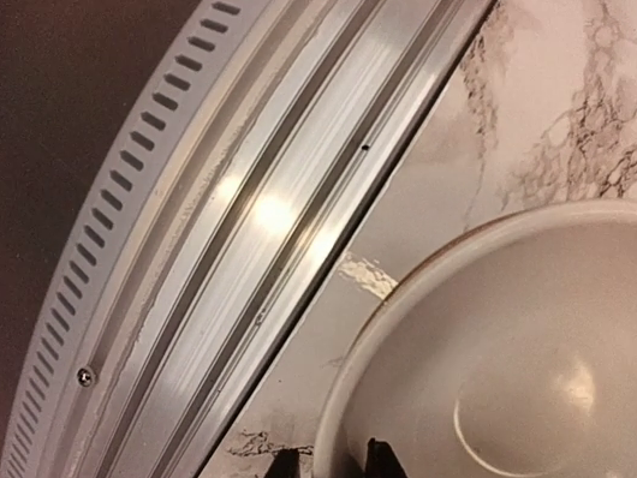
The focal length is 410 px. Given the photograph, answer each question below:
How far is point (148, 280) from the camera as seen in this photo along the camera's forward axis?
18.1cm

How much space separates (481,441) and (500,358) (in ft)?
0.105

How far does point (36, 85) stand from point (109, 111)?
0.084m

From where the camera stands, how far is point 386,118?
158 mm

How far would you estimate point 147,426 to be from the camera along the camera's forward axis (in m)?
0.178

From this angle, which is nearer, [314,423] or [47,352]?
[314,423]

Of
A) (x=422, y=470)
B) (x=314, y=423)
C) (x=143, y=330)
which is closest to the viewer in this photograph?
(x=422, y=470)

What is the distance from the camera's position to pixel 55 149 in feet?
0.672

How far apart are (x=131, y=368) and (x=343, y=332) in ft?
0.353

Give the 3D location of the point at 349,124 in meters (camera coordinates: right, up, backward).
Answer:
(0.012, 0.046, -0.162)

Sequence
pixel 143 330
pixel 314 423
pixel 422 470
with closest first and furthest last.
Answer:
pixel 422 470
pixel 314 423
pixel 143 330

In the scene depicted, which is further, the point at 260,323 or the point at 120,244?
the point at 120,244

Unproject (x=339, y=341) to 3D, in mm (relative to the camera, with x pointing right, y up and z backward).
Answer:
(8, -40, -157)

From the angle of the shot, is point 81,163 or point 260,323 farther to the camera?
point 81,163

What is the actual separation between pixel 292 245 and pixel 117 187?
97 mm

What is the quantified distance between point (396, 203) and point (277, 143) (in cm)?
5.5

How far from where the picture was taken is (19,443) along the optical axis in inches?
8.15

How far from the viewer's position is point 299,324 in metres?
0.162

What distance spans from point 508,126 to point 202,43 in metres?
0.145

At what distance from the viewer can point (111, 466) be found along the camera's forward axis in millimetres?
184

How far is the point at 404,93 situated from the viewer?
15.7cm

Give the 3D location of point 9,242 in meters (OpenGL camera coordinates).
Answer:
(-0.197, 0.000, -0.213)

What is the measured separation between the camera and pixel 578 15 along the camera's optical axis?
0.454ft
